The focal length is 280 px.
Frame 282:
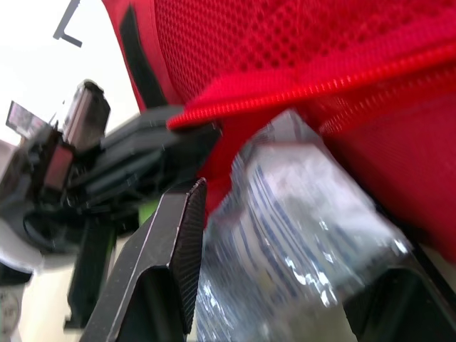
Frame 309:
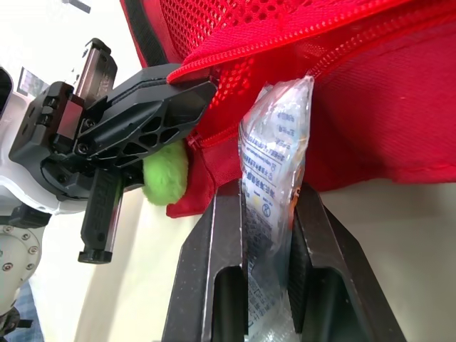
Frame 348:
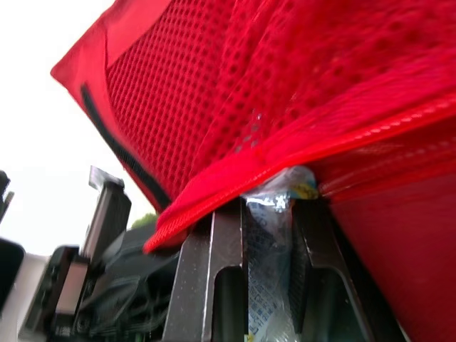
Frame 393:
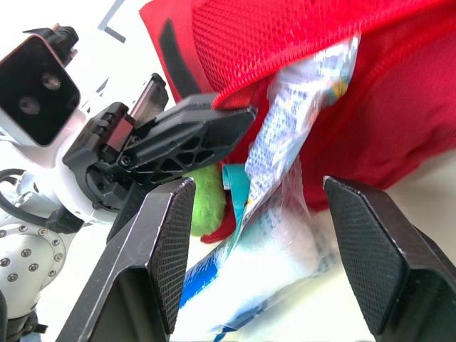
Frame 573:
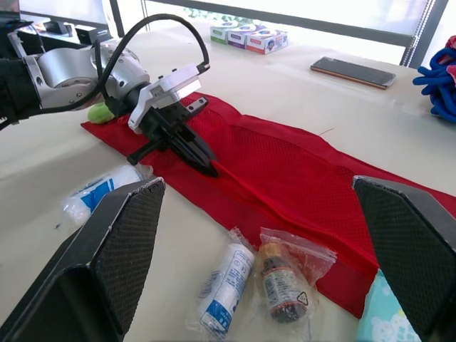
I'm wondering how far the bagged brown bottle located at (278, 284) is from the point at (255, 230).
roughly 66 mm
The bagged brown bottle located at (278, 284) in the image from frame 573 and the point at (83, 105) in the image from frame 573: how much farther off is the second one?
Around 112 mm deeper.
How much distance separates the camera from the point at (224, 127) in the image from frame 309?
128 mm from the camera.
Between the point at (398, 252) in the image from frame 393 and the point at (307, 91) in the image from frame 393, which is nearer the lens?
Going with the point at (398, 252) in the image from frame 393.
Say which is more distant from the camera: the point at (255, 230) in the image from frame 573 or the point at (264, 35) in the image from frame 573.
Probably the point at (264, 35) in the image from frame 573.
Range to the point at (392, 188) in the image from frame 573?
The camera is 79 mm from the point at (392, 188) in the image from frame 573.
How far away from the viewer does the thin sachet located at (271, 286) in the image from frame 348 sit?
It's 75 mm away.
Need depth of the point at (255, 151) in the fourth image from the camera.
Close to 113 mm.
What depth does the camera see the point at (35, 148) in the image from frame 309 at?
That's 123 mm.
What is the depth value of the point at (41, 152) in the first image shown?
111 mm.
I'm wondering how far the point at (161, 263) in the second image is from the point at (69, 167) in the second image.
~78 mm
